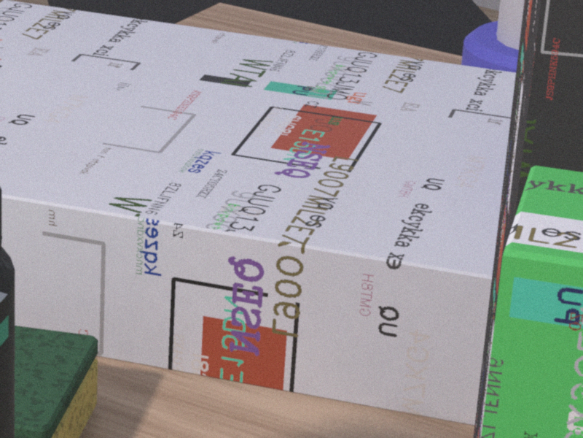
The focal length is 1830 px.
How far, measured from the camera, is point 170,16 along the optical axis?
5.888ft

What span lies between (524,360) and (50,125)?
39.3 cm

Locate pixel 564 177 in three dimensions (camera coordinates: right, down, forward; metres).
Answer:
(0.044, -0.007, 0.298)

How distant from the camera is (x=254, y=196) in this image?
0.599m

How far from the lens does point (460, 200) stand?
23.87 inches

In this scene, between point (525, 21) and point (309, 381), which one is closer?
point (525, 21)

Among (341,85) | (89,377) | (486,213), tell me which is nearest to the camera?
(89,377)

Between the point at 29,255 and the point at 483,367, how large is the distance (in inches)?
7.96

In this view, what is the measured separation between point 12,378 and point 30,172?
0.227m

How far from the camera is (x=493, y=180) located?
24.56 inches

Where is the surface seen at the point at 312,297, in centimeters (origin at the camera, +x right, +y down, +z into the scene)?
(0.7, 2.4, 57.2)

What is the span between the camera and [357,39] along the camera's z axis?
922 millimetres

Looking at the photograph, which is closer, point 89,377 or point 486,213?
point 89,377

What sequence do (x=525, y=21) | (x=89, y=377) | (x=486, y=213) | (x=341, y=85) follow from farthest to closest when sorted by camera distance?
(x=341, y=85), (x=486, y=213), (x=89, y=377), (x=525, y=21)

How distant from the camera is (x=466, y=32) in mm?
1806

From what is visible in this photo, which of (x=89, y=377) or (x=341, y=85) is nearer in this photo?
(x=89, y=377)

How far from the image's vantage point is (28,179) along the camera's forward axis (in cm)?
60.0

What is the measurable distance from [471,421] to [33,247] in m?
0.151

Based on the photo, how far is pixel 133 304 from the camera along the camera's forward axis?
59.0 cm

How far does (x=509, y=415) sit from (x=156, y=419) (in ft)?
0.980

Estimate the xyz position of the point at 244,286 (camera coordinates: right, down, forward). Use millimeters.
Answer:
(-15, 21, 577)

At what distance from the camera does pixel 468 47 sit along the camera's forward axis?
82.0 centimetres

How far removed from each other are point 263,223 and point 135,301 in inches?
1.93
